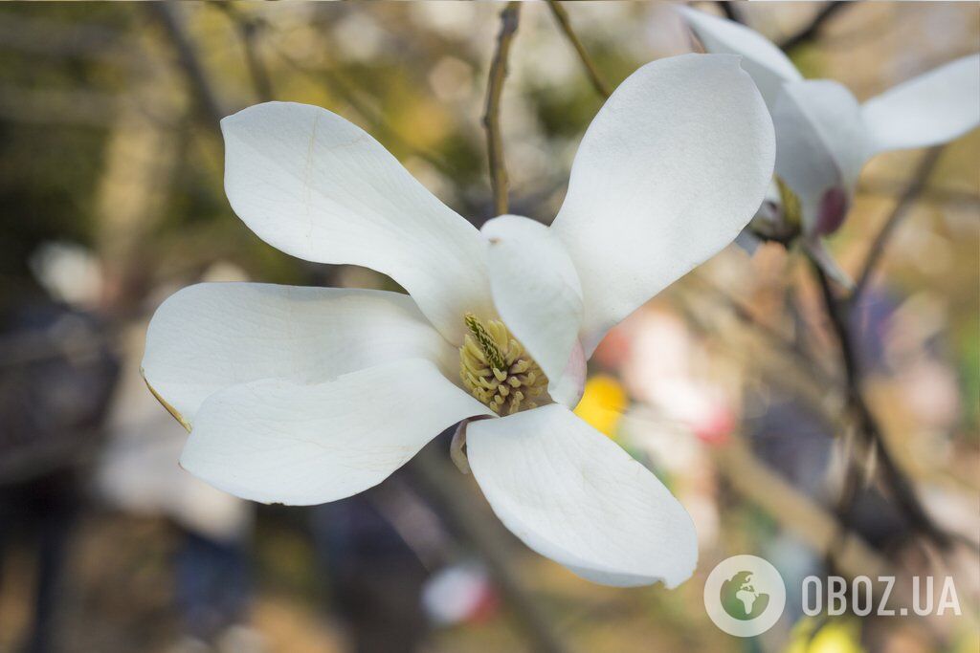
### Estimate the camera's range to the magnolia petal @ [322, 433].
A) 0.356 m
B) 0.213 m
B) 0.213 m

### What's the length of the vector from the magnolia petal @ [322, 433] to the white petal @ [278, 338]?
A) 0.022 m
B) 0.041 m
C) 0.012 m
A) 0.022 m

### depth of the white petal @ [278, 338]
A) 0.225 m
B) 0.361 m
A) 0.225 m

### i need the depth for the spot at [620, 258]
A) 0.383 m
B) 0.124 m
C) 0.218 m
C) 0.218 m

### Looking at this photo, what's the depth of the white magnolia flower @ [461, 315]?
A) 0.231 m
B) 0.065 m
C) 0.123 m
A) 0.231 m

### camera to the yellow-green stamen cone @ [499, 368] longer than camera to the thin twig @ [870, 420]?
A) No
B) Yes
A) No

